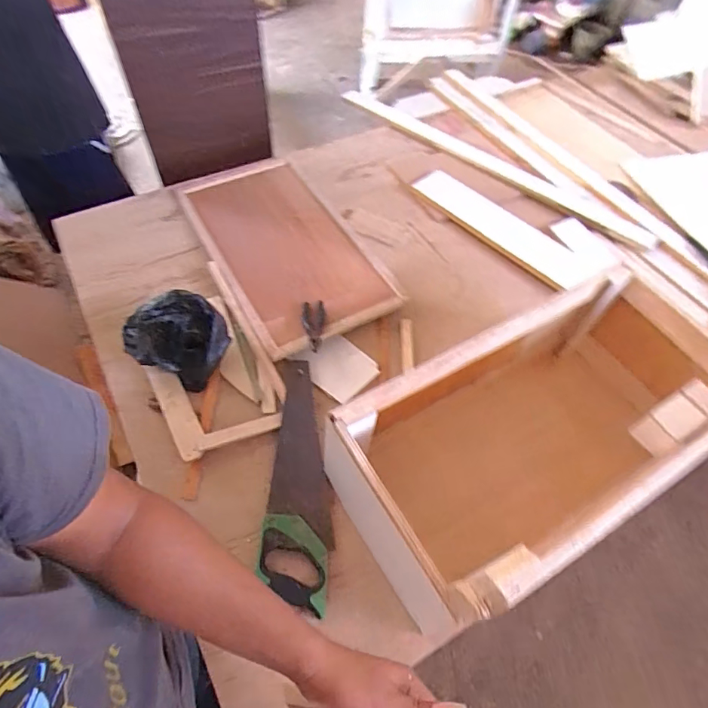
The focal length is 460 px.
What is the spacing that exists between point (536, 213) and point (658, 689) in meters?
1.32

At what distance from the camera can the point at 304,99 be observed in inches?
90.85

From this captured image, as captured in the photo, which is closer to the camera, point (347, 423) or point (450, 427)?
point (347, 423)

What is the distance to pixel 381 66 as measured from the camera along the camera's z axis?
247.1cm

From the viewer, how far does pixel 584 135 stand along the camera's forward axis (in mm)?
1413

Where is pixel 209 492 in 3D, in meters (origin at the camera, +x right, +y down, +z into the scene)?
(-0.241, 0.231, 0.762)

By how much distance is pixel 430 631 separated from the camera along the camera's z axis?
672 mm

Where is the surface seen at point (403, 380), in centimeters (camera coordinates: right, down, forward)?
(7.1, 3.8, 66.2)

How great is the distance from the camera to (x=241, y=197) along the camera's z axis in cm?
117.0

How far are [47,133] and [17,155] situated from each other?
0.371 ft

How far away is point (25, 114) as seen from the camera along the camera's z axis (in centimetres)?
117.9

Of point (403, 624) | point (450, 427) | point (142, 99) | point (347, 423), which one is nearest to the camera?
point (347, 423)

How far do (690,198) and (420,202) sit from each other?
77.1 centimetres

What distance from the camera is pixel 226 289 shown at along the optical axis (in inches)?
39.21

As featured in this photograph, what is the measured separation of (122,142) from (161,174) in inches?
7.68

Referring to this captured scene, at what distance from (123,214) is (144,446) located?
61.0 centimetres

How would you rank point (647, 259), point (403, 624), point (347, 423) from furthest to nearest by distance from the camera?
1. point (647, 259)
2. point (403, 624)
3. point (347, 423)

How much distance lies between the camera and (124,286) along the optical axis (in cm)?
98.9

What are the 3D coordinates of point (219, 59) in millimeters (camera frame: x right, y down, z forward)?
(-423, -927, 1470)

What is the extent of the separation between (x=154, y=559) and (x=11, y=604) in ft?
0.54

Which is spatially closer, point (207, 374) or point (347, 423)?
point (347, 423)

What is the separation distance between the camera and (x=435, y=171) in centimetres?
124.5
